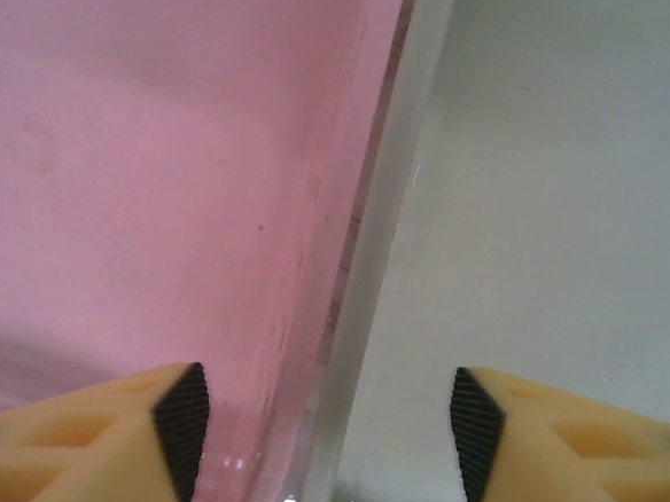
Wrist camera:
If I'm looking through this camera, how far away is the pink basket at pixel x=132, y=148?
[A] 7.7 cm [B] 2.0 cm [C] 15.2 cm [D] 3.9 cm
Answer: [C] 15.2 cm
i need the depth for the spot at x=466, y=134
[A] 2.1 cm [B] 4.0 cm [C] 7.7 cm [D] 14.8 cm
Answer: [D] 14.8 cm
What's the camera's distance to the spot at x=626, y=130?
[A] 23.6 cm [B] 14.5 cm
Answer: [B] 14.5 cm
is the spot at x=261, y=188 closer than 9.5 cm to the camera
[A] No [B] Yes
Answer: [A] No
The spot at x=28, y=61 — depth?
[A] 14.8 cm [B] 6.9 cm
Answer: [A] 14.8 cm
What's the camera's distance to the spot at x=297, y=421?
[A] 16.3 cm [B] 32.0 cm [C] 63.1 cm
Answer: [A] 16.3 cm
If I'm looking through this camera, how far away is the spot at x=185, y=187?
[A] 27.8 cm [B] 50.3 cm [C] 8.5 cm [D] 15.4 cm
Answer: [D] 15.4 cm
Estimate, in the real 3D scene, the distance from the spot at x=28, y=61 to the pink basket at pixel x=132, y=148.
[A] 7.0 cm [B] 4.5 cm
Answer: [B] 4.5 cm
